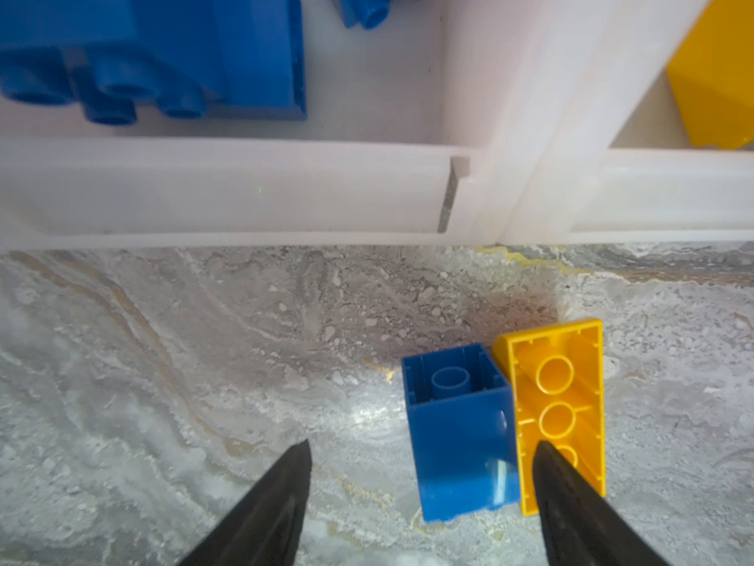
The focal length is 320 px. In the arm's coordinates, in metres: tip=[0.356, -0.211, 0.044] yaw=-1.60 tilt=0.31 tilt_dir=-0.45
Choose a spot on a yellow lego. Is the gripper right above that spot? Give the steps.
Yellow lego: pixel (549, 360)
Going straight down, the gripper lands at: (422, 457)
Error right in the image ≈ 0.044 m
Error up in the image ≈ 0.022 m
Image right, in the arm's axes = (cos(yaw), sin(yaw)) = (cos(-1.60), sin(-1.60)) = (-0.029, -1.000)
Image up, in the arm's axes = (-sin(yaw), cos(yaw)) = (1.000, -0.029)
Move = error right × image right + error up × image up = 0.044 × (-0.029, -1.000) + 0.022 × (1.000, -0.029) = (0.021, -0.045) m
Goal = tip + move = (0.356, -0.211) + (0.021, -0.045) = (0.377, -0.256) m
Distance to move = √(0.021² + (-0.045)²) = 0.050 m
Lined up (within 0.02 m)? 0.050 ≥ 0.02, so no
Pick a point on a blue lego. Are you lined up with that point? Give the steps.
Blue lego: pixel (458, 392)
Going straight down, the gripper lands at: (422, 457)
Error right in the image ≈ 0.012 m
Error up in the image ≈ 0.017 m
Image right, in the arm's axes = (cos(yaw), sin(yaw)) = (cos(-1.60), sin(-1.60)) = (-0.029, -1.000)
Image up, in the arm's axes = (-sin(yaw), cos(yaw)) = (1.000, -0.029)
Move = error right × image right + error up × image up = 0.012 × (-0.029, -1.000) + 0.017 × (1.000, -0.029) = (0.017, -0.012) m
Goal = tip + move = (0.356, -0.211) + (0.017, -0.012) = (0.373, -0.223) m
Distance to move = √(0.017² + (-0.012)²) = 0.021 m
Lined up (within 0.02 m)? 0.021 ≥ 0.02, so no
